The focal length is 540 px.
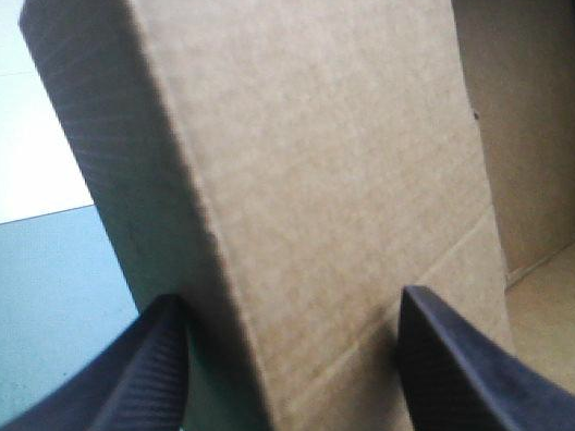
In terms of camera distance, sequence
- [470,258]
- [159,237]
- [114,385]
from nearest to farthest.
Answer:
[114,385] < [159,237] < [470,258]

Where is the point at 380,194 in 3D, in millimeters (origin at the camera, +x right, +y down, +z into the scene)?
(22, -5, 127)

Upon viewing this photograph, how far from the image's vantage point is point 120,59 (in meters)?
0.091

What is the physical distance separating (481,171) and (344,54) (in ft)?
0.260

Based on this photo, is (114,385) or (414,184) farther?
(414,184)

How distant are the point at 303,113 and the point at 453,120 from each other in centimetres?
7.2

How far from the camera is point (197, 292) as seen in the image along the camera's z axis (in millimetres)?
107

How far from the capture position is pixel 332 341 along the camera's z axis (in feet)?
0.363

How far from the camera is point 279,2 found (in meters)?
0.103

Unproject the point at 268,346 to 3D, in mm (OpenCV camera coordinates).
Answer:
(-3, 23, 97)

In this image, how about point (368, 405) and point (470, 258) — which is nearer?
point (368, 405)

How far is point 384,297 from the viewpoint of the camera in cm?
12.6

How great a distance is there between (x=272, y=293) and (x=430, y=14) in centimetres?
9.9

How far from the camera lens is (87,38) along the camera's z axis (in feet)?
0.339

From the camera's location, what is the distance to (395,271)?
0.130 metres

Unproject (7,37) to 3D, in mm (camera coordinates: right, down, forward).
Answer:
(-384, -245, 734)

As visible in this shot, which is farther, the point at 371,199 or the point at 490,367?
the point at 371,199

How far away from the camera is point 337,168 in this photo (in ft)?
0.375

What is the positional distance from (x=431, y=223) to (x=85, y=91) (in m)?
0.093

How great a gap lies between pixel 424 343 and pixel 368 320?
2.1 cm

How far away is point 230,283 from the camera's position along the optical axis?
0.303 feet

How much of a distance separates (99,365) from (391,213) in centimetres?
7.3

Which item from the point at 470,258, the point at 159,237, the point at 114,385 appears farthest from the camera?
the point at 470,258
